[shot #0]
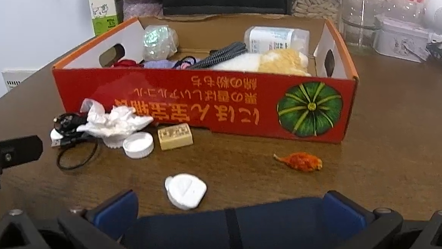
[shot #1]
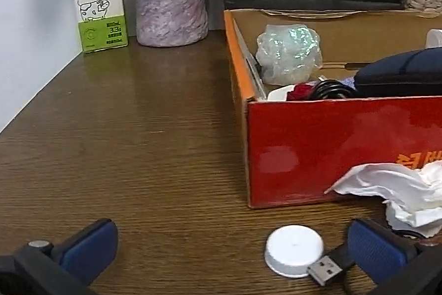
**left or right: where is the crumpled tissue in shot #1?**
right

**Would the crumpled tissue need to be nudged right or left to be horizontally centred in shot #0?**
right

